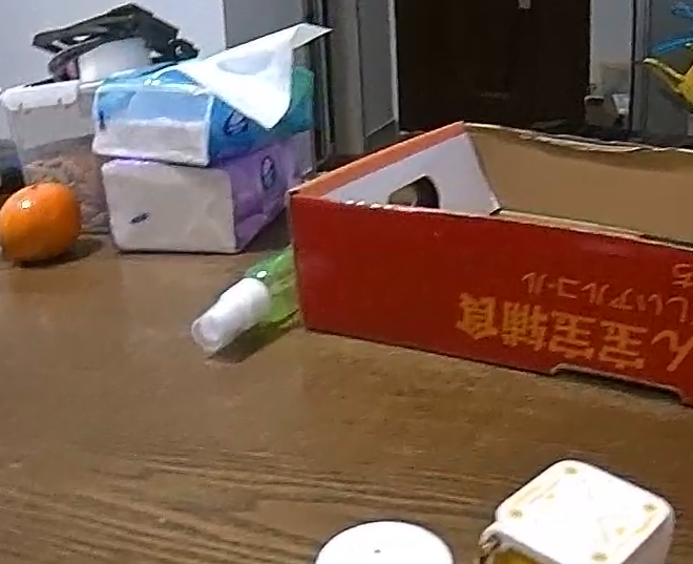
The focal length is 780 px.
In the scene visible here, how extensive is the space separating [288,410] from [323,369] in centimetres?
3.8

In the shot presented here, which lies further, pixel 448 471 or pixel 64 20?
pixel 64 20

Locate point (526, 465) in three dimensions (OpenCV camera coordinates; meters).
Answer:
(0.067, 0.067, 0.277)

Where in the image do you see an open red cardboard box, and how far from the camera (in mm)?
(635,311), 306 mm

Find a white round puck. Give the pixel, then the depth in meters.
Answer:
[385, 559], 0.220 meters

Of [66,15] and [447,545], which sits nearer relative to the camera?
[447,545]

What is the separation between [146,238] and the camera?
536 mm

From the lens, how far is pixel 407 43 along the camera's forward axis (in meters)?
4.698

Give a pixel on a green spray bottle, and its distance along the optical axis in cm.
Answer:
(252, 303), 38.4 cm

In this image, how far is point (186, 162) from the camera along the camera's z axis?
0.503 m

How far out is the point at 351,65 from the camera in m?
4.058

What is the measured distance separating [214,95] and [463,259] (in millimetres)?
233

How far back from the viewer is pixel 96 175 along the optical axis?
0.583 m

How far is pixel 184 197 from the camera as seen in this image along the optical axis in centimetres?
51.6

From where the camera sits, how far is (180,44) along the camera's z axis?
2.010ft

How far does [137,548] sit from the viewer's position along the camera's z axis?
245 mm

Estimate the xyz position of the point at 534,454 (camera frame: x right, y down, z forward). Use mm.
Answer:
(71, 63, 283)

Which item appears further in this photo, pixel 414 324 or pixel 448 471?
pixel 414 324

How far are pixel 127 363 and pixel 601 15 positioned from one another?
14.937ft

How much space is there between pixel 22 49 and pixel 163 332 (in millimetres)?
2993
